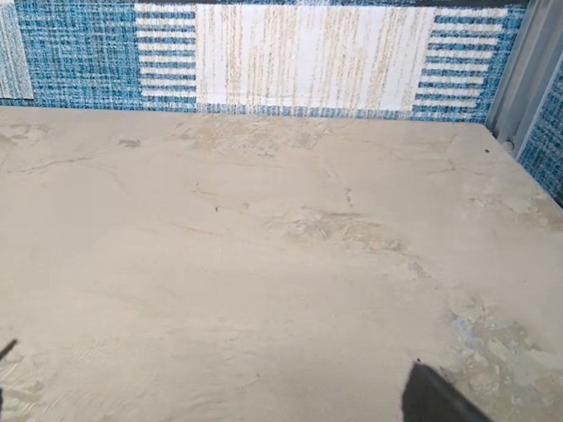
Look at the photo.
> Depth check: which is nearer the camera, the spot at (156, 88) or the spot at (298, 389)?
The spot at (298, 389)
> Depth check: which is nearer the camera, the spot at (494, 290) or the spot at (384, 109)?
The spot at (494, 290)
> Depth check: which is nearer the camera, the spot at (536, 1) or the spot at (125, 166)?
The spot at (125, 166)
